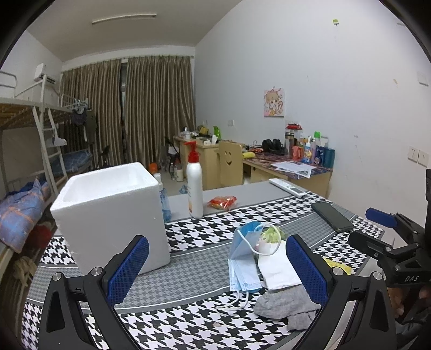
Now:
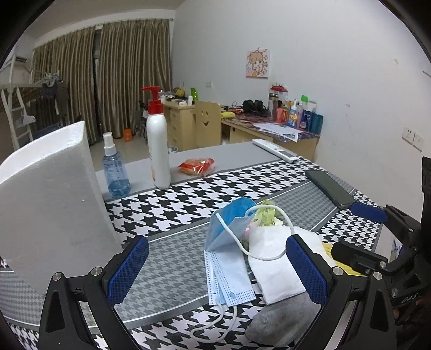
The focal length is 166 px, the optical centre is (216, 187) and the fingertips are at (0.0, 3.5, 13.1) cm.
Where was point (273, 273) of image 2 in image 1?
[275, 272]
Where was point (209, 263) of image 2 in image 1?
[231, 266]
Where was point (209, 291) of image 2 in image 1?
[230, 283]
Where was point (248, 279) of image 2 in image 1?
[258, 277]
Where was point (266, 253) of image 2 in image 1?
[272, 260]
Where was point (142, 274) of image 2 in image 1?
[183, 272]
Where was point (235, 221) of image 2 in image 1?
[249, 234]
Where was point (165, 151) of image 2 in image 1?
[200, 190]
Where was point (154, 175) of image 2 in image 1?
[191, 207]
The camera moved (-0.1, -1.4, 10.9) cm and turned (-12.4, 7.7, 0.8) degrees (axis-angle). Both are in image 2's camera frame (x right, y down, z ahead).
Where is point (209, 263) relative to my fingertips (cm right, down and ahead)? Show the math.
In image 1: (231, 266)
Lens distortion: too large to triangulate
Depth ≈ 19.0 cm
Right of the camera ≈ -0.9 cm
Down from the camera ≈ 9.4 cm
From the fingertips = (right, down, depth) - fingertips = (-0.9, 9.4, 19.0) - (0.0, 3.5, 13.1) = (-0.9, 5.9, 5.9) cm
Is that point where the fingertips would close? no
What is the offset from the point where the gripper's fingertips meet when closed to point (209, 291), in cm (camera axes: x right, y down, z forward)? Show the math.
In image 1: (230, 283)
Lens distortion: noticeable, but triangulation still works here
Without the rotation = (230, 283) rotated by (12.4, -7.7, -0.8) degrees = (208, 240)
Shift in y = 240 - 291 = -51 px
Pixels from centre = 240 - 187 = 53 px
Depth = (focal length × move down - pixels from centre × move ahead) / shift = (166 × (-1.4) - 53 × 10.9) / (-51) = (-232.4 - 577.7) / (-51) = -810.1 / (-51) = 15.9 cm
Right of the camera ≈ -0.8 cm
Down from the camera ≈ 11.6 cm
From the fingertips = (right, down, depth) - fingertips = (-0.8, 11.6, 15.9) - (0.0, 3.5, 13.1) = (-0.8, 8.1, 2.8) cm
Is that point where the fingertips would close? no
